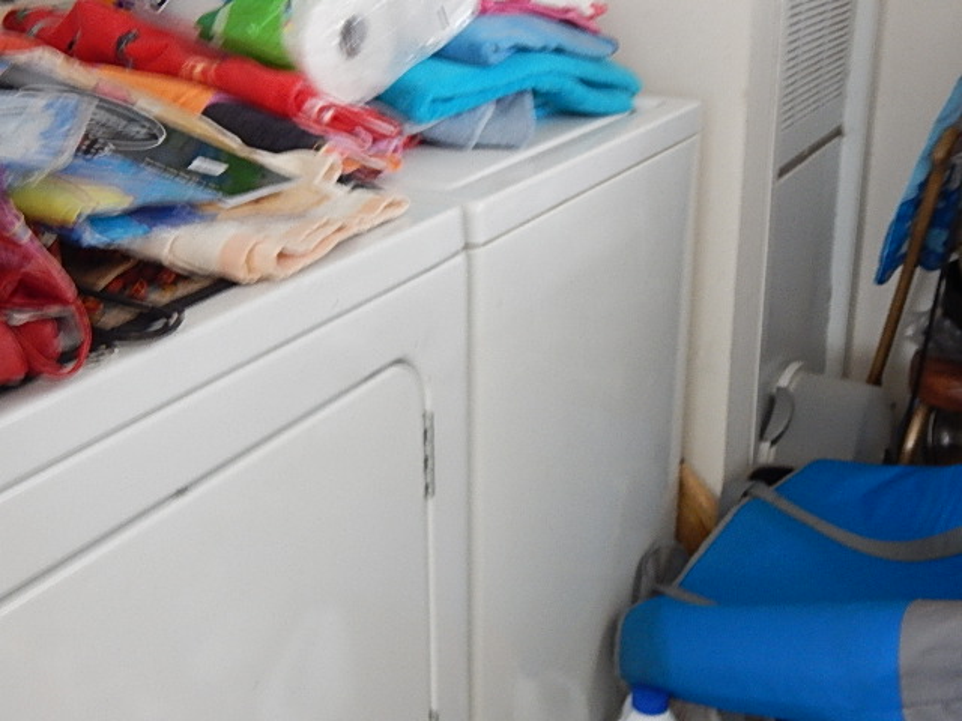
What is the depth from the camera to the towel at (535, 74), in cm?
171.3
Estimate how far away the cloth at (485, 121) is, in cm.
161.5
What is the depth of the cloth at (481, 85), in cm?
171.3
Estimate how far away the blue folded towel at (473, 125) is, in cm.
161.5
